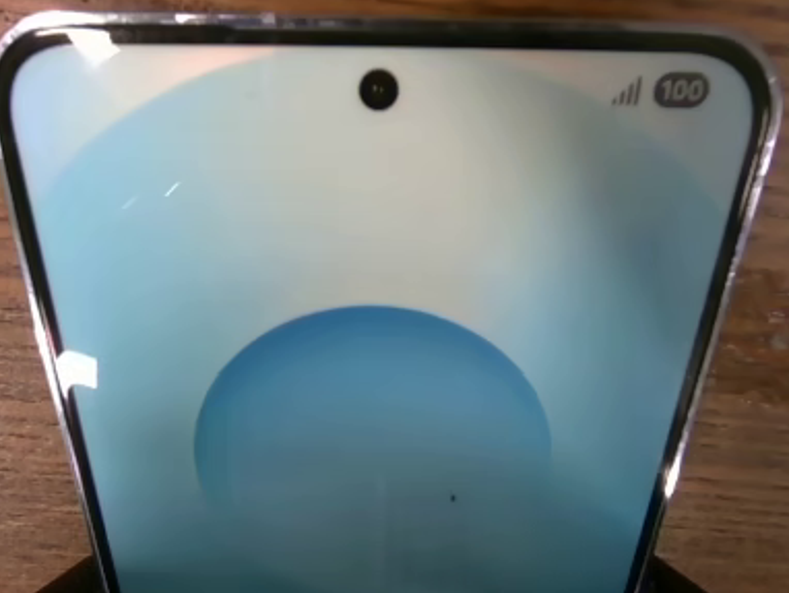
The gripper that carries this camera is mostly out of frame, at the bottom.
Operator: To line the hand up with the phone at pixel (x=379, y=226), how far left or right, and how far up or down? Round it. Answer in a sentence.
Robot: Move 0 cm to the right and 5 cm up to align with the phone.
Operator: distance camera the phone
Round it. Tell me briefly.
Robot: Somewhere near 7 cm.
